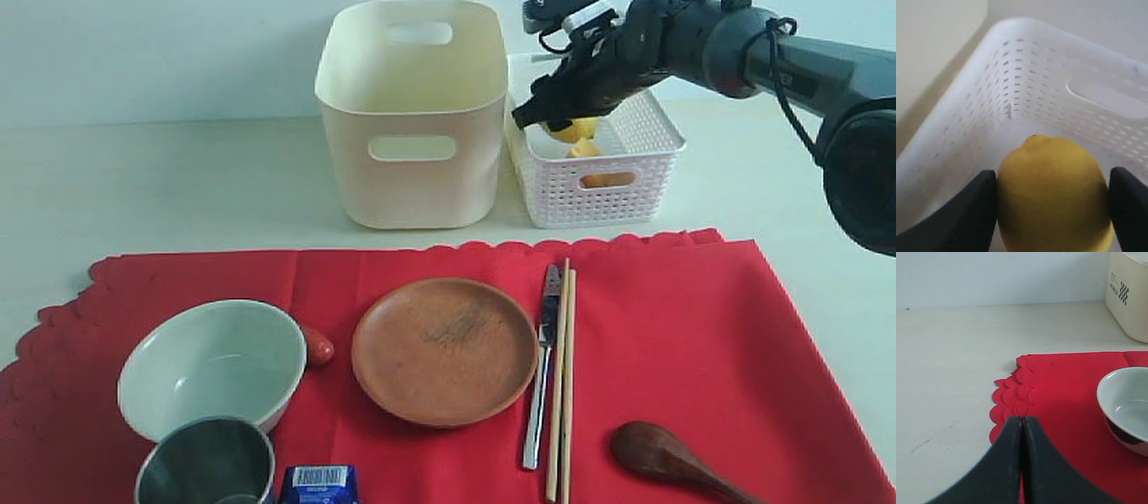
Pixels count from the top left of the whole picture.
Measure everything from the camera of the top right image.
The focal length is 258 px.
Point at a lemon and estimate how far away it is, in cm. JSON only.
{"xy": [1053, 194], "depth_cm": 10.3}
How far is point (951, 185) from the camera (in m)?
0.160
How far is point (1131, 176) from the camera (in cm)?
10.5
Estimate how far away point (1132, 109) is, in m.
0.167
